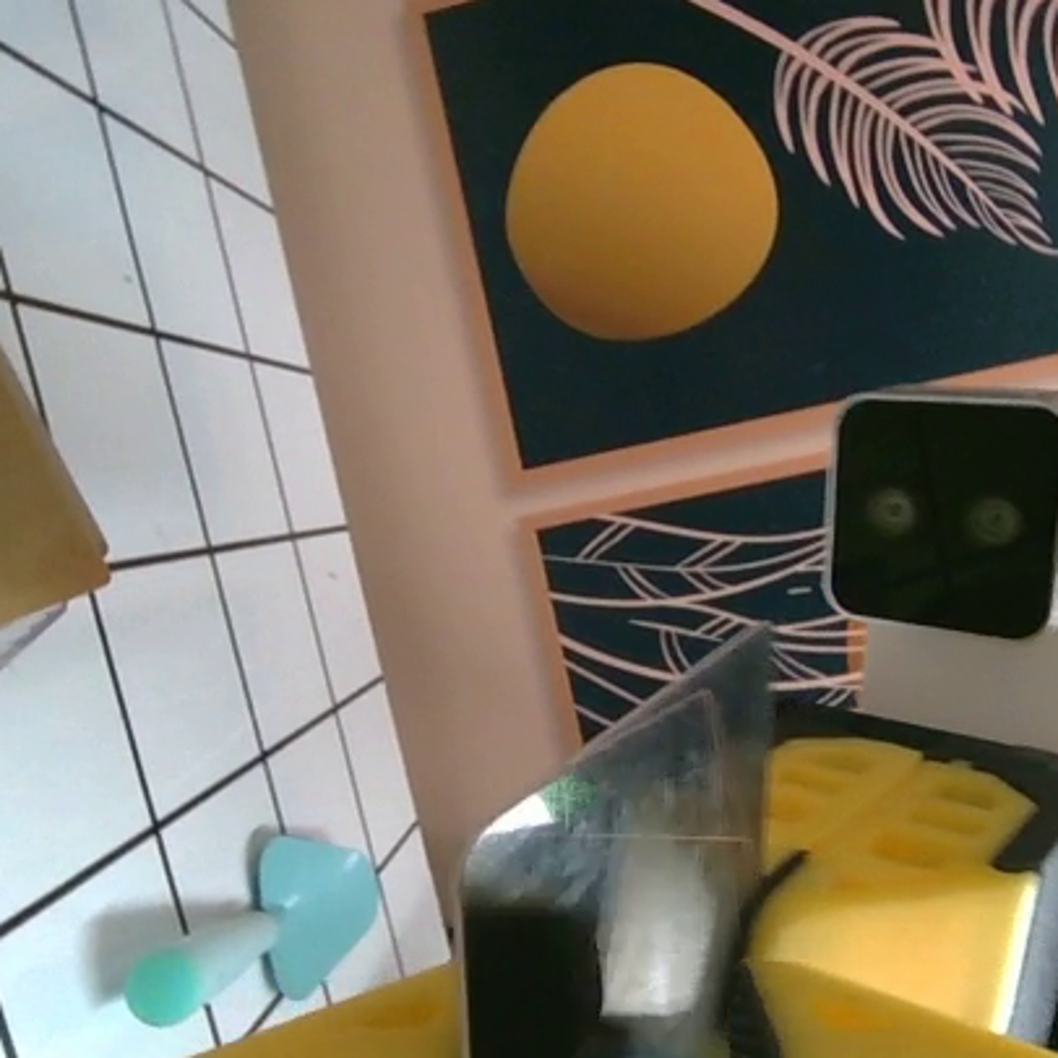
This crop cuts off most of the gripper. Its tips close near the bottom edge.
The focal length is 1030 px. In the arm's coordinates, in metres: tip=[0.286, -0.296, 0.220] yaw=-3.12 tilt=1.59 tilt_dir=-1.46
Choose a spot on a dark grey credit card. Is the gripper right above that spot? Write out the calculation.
Dark grey credit card: pixel (618, 988)
Spot straight below the gripper: left of the image
Error right in the image ~ -0.007 m, after correcting for the viewing angle (in raw pixels, the point is right of the landing spot)
Error up in the image ~ -0.006 m
Image right, in the arm's axes = (cos(yaw), sin(yaw)) = (cos(-3.12), sin(-3.12)) = (-1.000, -0.022)
Image up, in the arm's axes = (-sin(yaw), cos(yaw)) = (0.022, -1.000)
Move = error right * image right + error up * image up = -0.007 * (-1.000, -0.022) + (-0.006) * (0.022, -1.000) = (0.007, 0.006) m
Goal = tip + move = (0.286, -0.296) + (0.007, 0.006) = (0.293, -0.290) m
Distance to move = sqrt(0.007**2 + 0.006**2) = 0.009 m
Lined up (within 0.02 m)? 0.009 < 0.02, so yes
